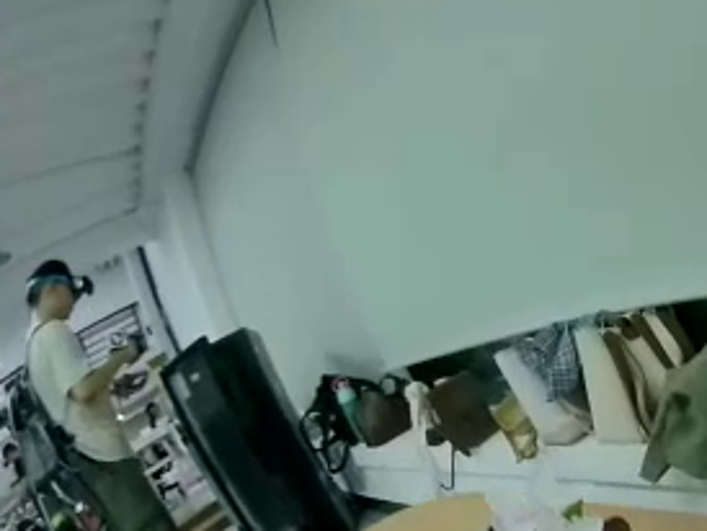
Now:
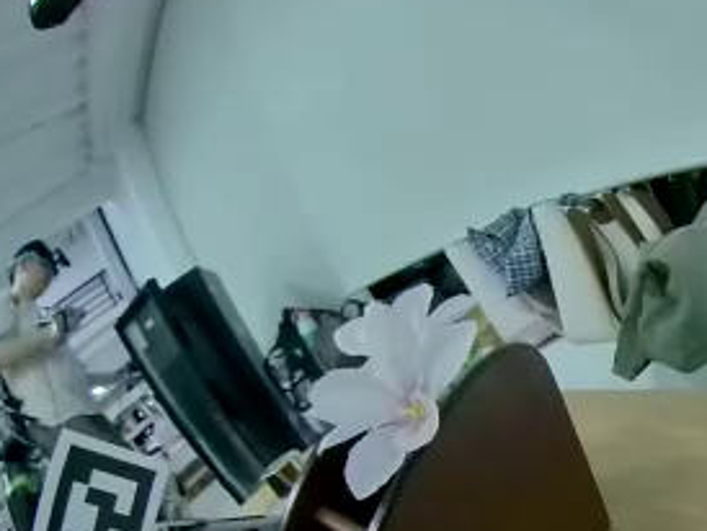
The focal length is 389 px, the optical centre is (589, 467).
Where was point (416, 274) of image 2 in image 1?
[459, 363]
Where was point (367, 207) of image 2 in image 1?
[414, 297]
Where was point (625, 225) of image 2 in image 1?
[650, 342]
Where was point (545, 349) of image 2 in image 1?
[580, 448]
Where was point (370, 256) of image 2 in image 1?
[410, 338]
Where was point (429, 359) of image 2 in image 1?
[566, 529]
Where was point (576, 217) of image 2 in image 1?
[610, 338]
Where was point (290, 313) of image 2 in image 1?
[329, 380]
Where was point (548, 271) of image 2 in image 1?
[584, 383]
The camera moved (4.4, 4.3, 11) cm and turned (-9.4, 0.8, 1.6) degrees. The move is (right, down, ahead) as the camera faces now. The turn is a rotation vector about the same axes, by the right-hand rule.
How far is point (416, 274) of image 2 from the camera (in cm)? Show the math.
Same point in image 1: (459, 363)
Lens distortion: too large to triangulate
Estimated depth ≈ 108.5 cm
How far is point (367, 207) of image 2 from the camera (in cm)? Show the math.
Same point in image 1: (414, 297)
Lens distortion: too large to triangulate
Estimated depth ≈ 92.0 cm
